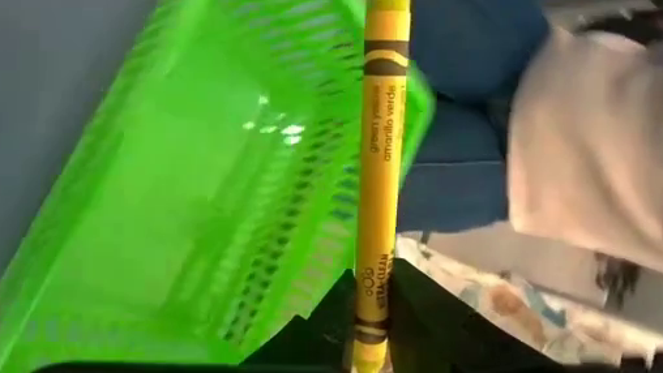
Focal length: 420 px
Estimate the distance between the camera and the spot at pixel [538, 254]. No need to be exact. 2208 millimetres
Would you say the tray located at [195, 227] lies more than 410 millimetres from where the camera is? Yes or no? no
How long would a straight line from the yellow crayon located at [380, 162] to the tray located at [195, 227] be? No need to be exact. 112 millimetres
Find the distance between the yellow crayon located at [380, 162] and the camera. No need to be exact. 89 millimetres
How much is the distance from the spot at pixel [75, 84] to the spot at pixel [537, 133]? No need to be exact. 634 millimetres
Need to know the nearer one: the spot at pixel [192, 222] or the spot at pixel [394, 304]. the spot at pixel [394, 304]
